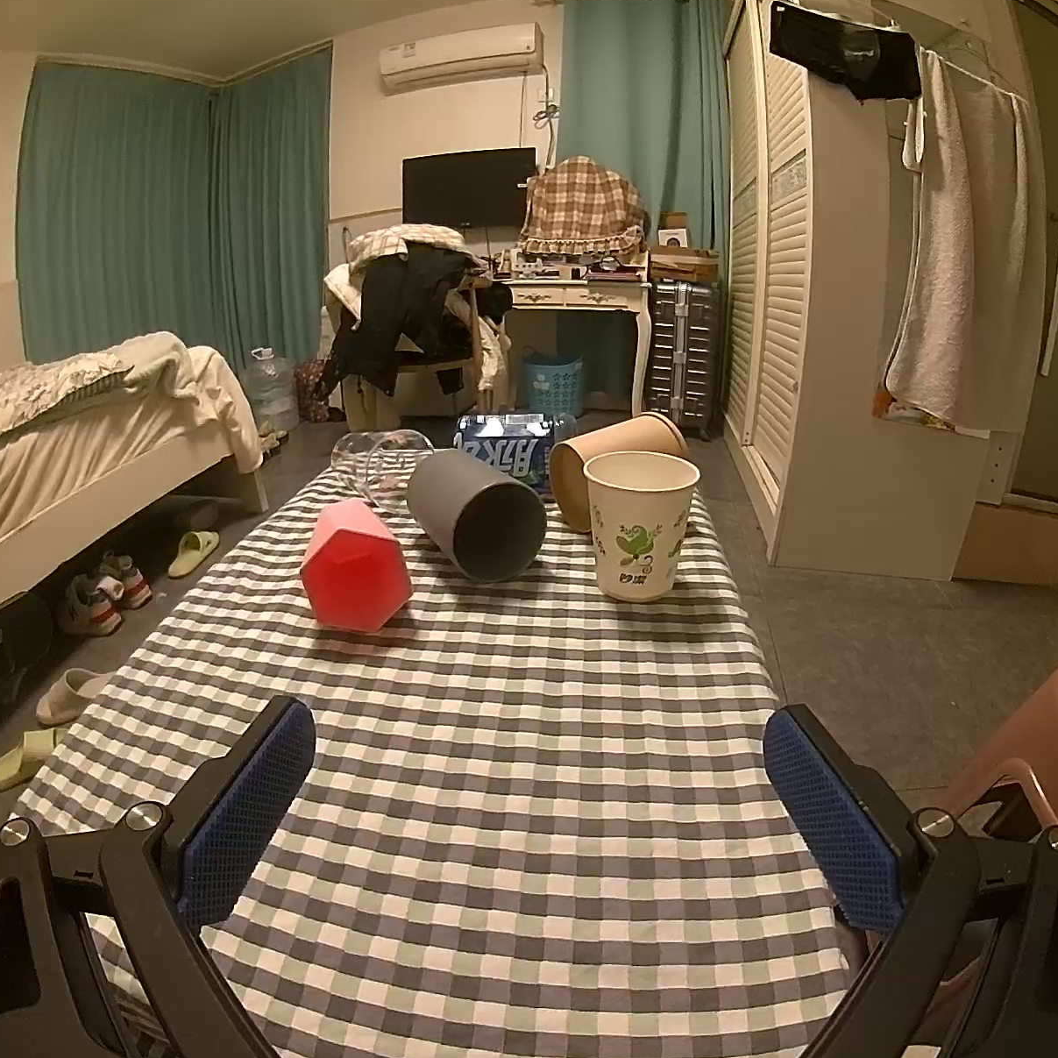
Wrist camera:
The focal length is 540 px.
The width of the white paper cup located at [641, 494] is 5.7 cm.
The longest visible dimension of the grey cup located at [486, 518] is 10.7 cm.
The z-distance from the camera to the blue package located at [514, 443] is 46.4 cm.
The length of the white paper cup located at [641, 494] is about 9.9 cm.
